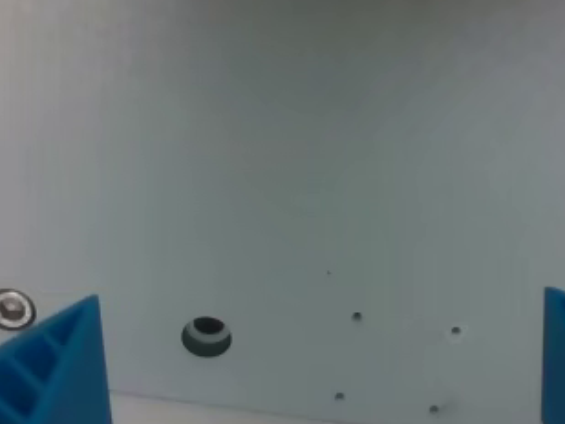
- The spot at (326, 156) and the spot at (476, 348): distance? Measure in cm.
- 9.9 cm
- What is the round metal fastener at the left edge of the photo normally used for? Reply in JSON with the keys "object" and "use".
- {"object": "round metal fastener", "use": "holding parts together"}
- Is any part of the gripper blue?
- Yes, the gripper parts at the edges of the photo are blue.
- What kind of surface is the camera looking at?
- It is looking at a smooth, plain grey panel with several holes in it.
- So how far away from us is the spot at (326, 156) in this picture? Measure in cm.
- 37.5 cm
